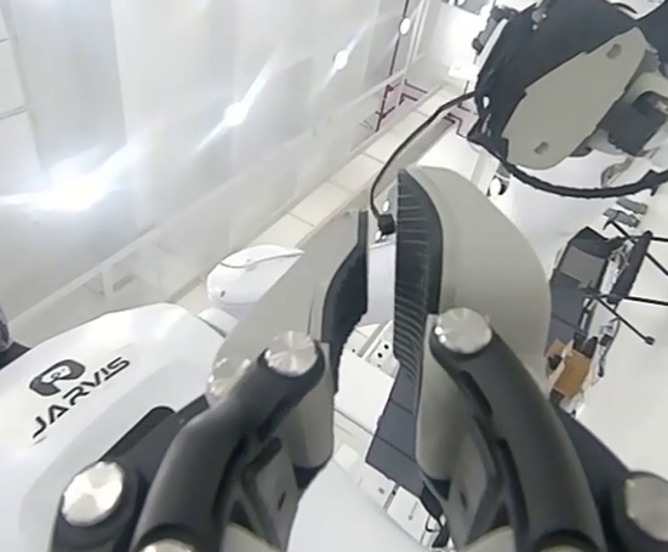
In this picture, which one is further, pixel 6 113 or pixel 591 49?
pixel 6 113

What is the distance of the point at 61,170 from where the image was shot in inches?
200.75

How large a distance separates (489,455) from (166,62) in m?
5.806

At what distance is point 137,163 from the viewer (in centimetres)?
557.3

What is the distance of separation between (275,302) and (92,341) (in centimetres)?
38.0

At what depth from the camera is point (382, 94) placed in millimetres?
8364

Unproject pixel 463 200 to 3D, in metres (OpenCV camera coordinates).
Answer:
(0.027, -0.016, 0.109)

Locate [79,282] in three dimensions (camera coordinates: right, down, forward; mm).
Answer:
(-2554, -1, 5728)

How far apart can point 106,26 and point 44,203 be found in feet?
5.672

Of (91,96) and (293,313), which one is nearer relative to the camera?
(293,313)

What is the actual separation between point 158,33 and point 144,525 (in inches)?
223.29

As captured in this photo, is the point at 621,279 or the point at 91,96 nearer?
the point at 621,279

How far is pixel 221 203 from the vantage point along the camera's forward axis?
681.4 centimetres

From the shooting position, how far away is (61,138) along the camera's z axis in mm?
4939

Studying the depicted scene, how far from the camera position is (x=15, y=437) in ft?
1.228

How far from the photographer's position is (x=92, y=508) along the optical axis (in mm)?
73

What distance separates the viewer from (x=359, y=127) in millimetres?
8309

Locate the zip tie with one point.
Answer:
(386, 169)
